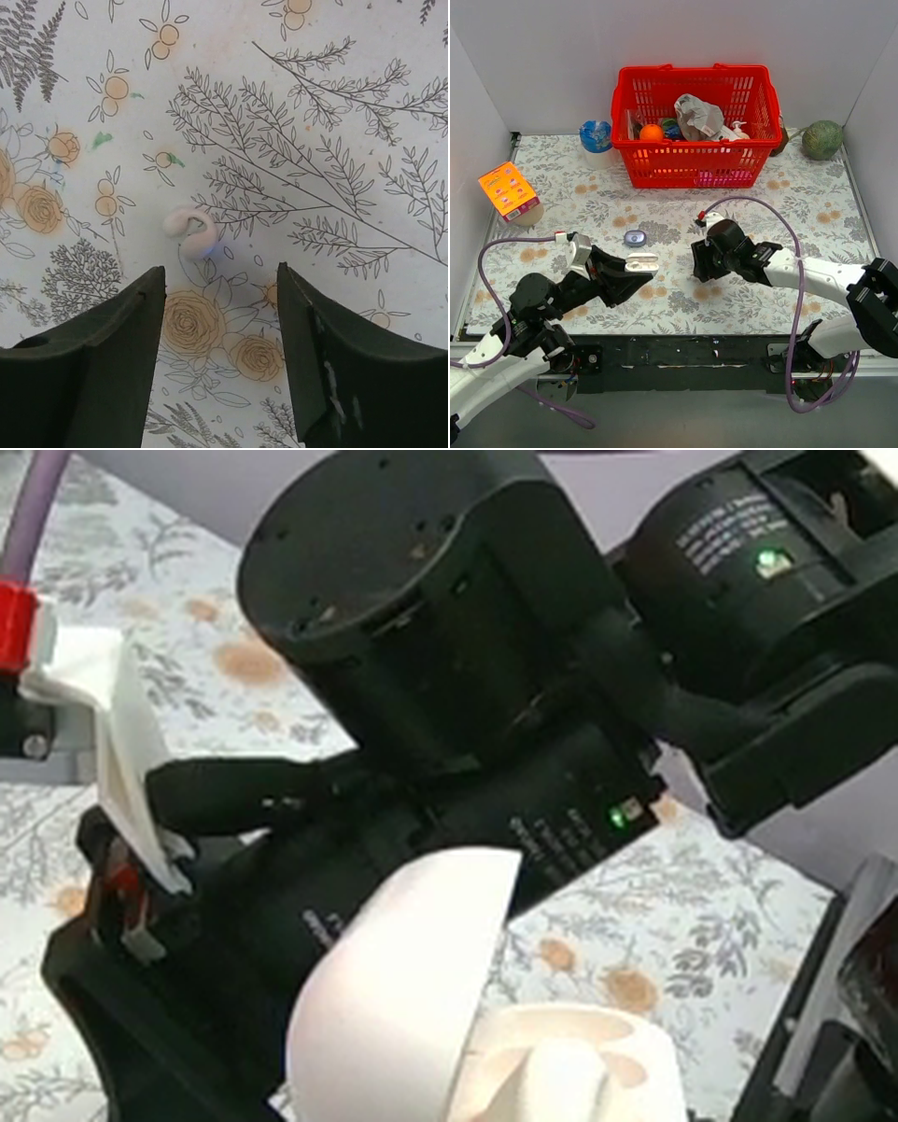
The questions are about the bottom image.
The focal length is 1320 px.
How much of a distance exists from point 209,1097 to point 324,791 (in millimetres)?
80

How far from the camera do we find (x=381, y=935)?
10.8 cm

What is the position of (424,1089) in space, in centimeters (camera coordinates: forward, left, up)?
(9.7, 0.2, -2.3)

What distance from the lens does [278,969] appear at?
325 millimetres

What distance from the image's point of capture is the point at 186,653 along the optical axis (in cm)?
74.4

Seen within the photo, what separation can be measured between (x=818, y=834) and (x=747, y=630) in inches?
21.65

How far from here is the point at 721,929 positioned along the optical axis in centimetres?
70.1

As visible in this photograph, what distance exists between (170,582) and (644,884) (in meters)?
0.326

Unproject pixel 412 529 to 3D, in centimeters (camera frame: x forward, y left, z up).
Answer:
(27.5, 0.7, 5.0)

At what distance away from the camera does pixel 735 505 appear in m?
0.330

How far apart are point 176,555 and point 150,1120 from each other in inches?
21.63

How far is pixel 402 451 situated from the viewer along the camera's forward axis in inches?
11.36

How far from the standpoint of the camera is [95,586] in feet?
2.532

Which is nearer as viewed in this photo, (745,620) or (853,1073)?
(745,620)

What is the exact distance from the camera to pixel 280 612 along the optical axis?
0.916 ft

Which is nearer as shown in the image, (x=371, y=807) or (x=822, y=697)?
(x=822, y=697)

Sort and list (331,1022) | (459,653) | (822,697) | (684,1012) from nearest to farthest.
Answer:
(331,1022) < (459,653) < (822,697) < (684,1012)

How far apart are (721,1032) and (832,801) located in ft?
0.801

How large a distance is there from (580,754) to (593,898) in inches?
14.81

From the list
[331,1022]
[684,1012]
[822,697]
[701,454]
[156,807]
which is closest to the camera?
[331,1022]

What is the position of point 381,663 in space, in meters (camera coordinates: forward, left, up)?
(0.277, 0.013, 0.024)

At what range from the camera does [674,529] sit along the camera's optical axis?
0.336m

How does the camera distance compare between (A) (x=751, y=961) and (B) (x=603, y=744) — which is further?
(A) (x=751, y=961)
